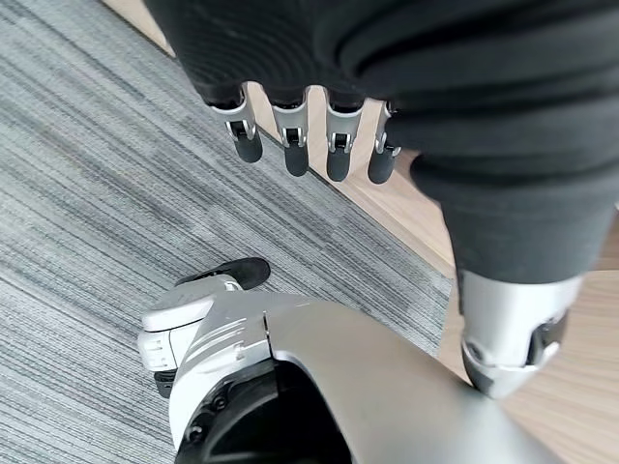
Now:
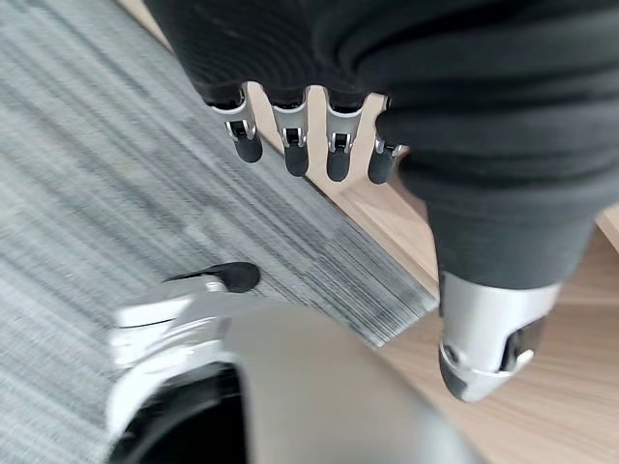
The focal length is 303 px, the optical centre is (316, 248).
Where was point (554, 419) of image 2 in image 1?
[569, 387]
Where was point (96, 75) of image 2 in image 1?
[89, 83]
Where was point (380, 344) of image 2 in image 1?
[392, 325]
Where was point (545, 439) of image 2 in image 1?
[562, 407]
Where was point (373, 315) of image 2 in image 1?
[384, 298]
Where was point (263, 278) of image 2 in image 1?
[273, 272]
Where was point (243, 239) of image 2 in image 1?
[250, 234]
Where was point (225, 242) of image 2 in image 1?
[233, 238]
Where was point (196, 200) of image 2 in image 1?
[201, 200]
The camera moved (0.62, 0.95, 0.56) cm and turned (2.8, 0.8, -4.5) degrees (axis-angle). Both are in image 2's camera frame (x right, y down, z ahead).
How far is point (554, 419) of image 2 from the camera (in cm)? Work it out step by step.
Match in image 1: (569, 387)
Lens distortion: small
Without the rotation = (569, 387) rotated by (-2.8, -0.8, 4.5) degrees = (556, 423)
Parallax in y = 423 - 419 = 4 px, too small to triangulate
Depth ≈ 45.6 cm
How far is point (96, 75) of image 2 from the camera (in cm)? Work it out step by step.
Match in image 1: (89, 83)
Lens distortion: small
Without the rotation = (89, 83) rotated by (-2.8, -0.8, 4.5) degrees = (101, 83)
Parallax in y = 83 - 75 = 8 px, too small to triangulate
Depth ≈ 55.0 cm
